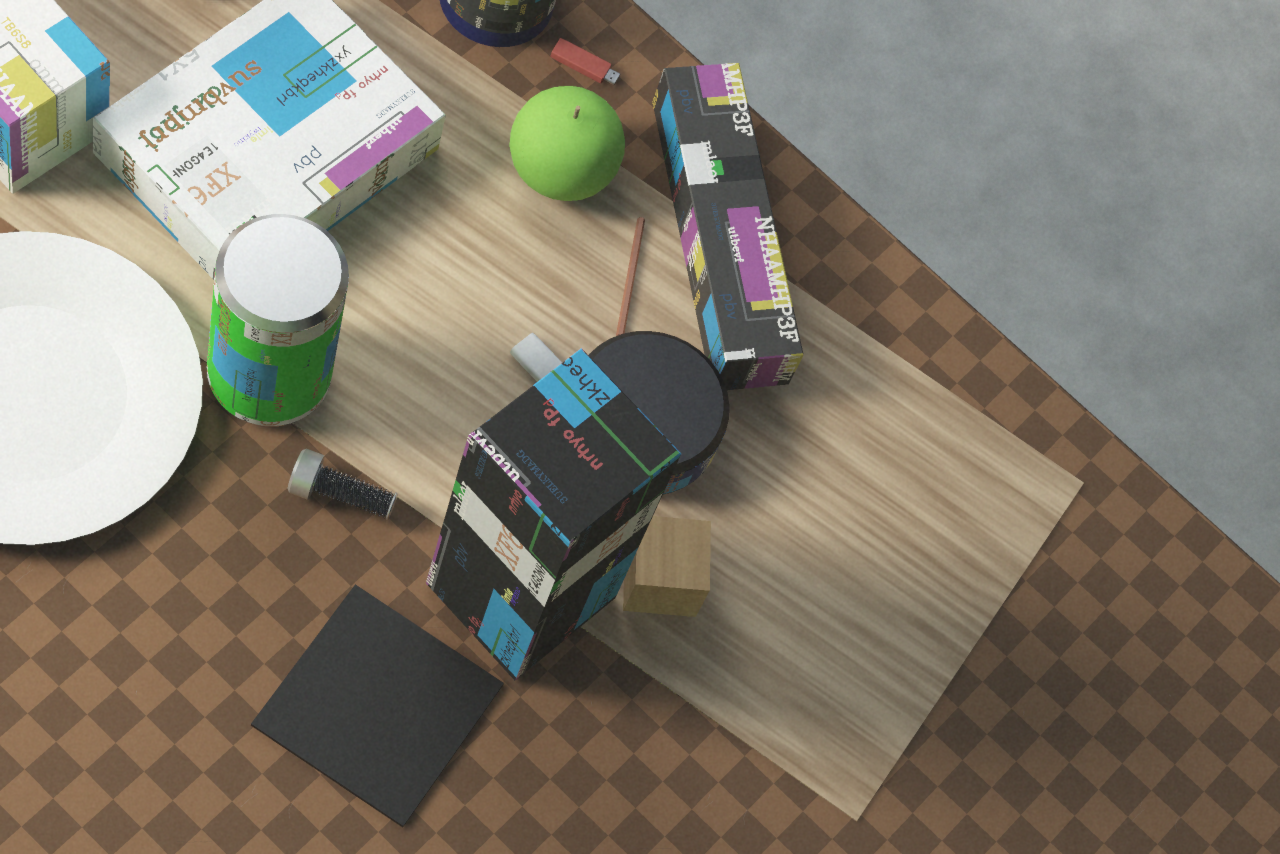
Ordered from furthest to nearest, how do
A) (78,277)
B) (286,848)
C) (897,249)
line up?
1. (897,249)
2. (78,277)
3. (286,848)

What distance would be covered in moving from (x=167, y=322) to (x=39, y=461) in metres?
0.10

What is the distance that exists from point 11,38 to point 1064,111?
4.104ft

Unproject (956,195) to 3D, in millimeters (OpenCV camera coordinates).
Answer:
(272, -199, 2505)

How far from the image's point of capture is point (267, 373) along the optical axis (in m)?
1.48

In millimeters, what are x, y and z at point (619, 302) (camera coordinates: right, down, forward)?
(-11, -69, 1607)

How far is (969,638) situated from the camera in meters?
1.56

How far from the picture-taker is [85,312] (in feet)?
5.06

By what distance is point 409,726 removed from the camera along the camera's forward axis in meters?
1.48

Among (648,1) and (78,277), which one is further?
(648,1)

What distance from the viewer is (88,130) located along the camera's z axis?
1.58m

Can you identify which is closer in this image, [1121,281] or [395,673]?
[395,673]

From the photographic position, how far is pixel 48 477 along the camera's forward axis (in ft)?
4.93

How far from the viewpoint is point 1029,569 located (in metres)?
1.58

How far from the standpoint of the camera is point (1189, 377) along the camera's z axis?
2470mm

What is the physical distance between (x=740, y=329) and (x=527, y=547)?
24.5 cm

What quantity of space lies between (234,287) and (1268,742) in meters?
0.60
